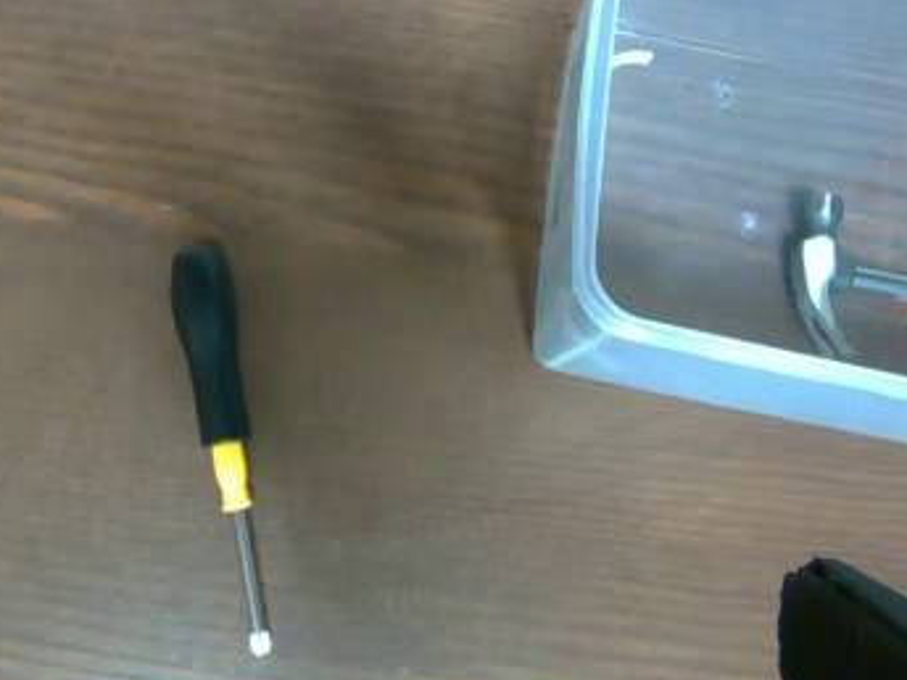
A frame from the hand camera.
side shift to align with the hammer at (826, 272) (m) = right 0.19
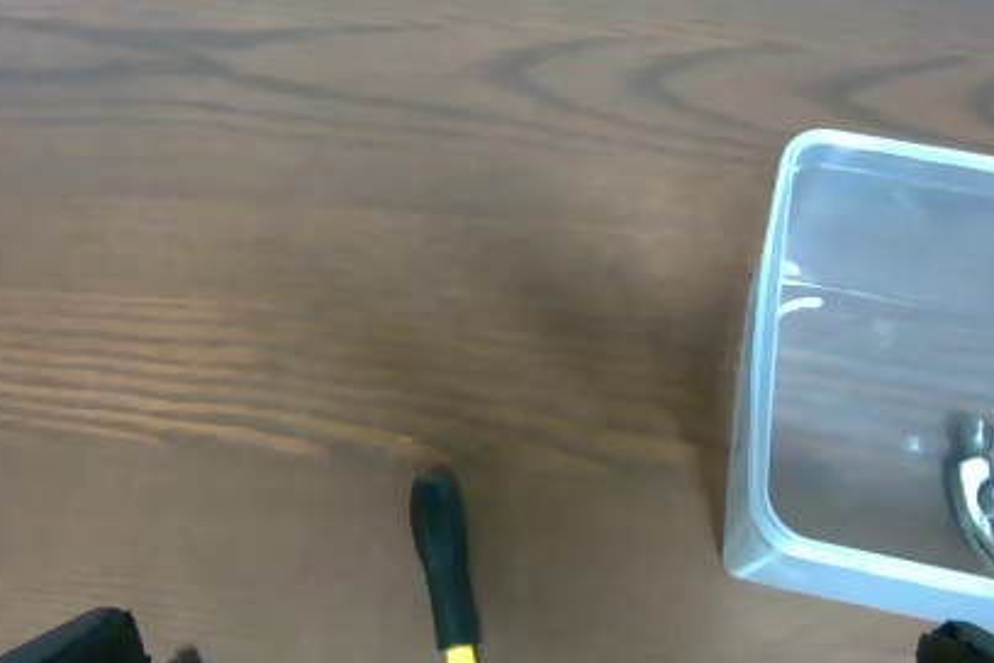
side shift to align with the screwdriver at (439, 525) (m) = left 0.04
